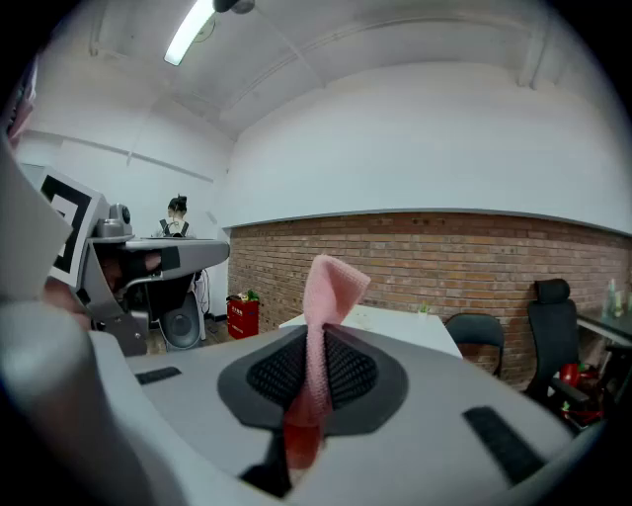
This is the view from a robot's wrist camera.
Can you tell me whether point (237,292) or point (242,295) is closer to the camera?
a. point (242,295)
b. point (237,292)
Answer: a
Okay, point (223,188) versus point (323,348): which one's closer to the camera?
a. point (323,348)
b. point (223,188)
Answer: a
Give the depth of point (186,170) relative to the camera.
a. 160 cm
b. 297 cm
Answer: a
Give the depth of point (235,260) relative to the camera.
a. 487 cm
b. 310 cm
c. 197 cm
Answer: c
Could you tell me how far apart point (235,260) and point (323,348) really are?
a. 72 cm
b. 126 cm
c. 221 cm
Answer: c
How far do you reckon point (242,295) is from point (223,188)?
a. 175 cm
b. 87 cm
Answer: a
